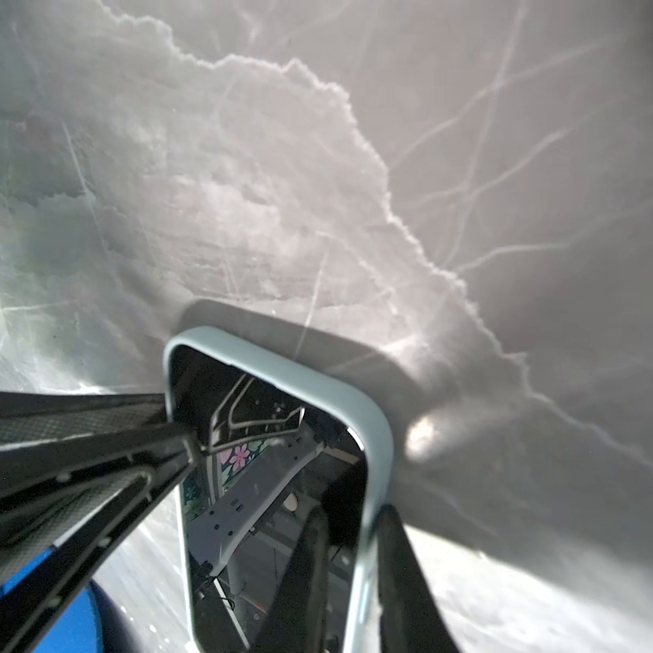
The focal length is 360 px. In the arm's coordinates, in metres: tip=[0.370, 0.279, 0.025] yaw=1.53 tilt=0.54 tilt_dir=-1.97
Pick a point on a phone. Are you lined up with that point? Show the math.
Phone: pixel (295, 436)
Where the gripper would land: (355, 508)
Gap right in the picture ≈ -0.021 m
Gap up in the picture ≈ 0.013 m
Picture right, in the arm's axes = (cos(yaw), sin(yaw)) = (cos(1.53), sin(1.53)) = (0.041, 0.999)
Picture up, in the arm's axes = (-sin(yaw), cos(yaw)) = (-0.999, 0.041)
Move = gap right * picture right + gap up * picture up = -0.021 * (0.041, 0.999) + 0.013 * (-0.999, 0.041) = (-0.014, -0.020) m
New position = tip + move = (0.370, 0.279) + (-0.014, -0.020) = (0.356, 0.259) m
Length of the move = sqrt((-0.014)^2 + (-0.020)^2) = 0.024 m
Lined up (within 0.02 m)? 0.024 >= 0.02, so no
